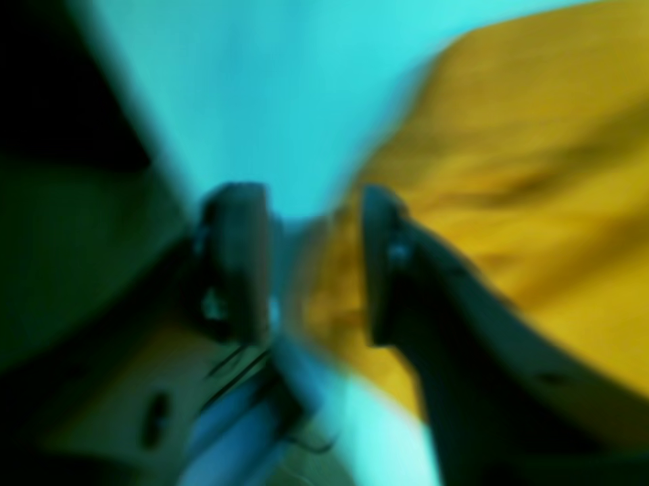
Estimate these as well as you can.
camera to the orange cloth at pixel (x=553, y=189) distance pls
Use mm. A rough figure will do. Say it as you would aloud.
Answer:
one hundred sixty-nine millimetres
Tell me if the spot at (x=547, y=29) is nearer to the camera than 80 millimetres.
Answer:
no
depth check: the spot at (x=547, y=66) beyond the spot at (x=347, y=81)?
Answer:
no
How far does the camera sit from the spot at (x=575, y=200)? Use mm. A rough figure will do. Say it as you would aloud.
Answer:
one hundred sixty-seven millimetres
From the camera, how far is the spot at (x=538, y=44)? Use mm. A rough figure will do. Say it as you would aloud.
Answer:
one hundred seventy-nine millimetres
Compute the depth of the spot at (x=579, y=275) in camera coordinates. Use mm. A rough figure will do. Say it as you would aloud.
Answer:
one hundred seventy-one millimetres
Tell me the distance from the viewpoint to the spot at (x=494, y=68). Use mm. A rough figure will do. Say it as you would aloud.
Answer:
one hundred eighty-five millimetres
